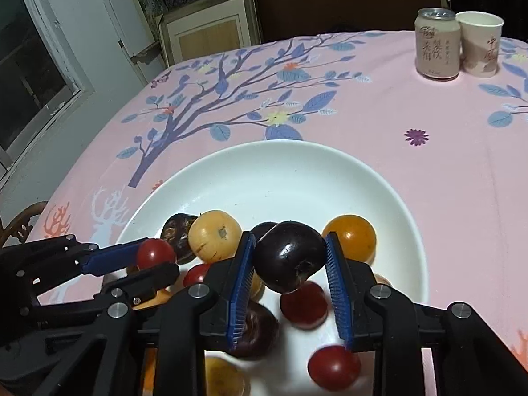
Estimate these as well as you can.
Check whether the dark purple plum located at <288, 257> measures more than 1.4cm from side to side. Yes.
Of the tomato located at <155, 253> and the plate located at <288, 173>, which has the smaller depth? The tomato.
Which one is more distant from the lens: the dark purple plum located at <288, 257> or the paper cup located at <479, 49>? The paper cup.
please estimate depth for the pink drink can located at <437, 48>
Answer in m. 0.291m.
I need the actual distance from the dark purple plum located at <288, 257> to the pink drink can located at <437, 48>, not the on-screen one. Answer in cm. 32.8cm.
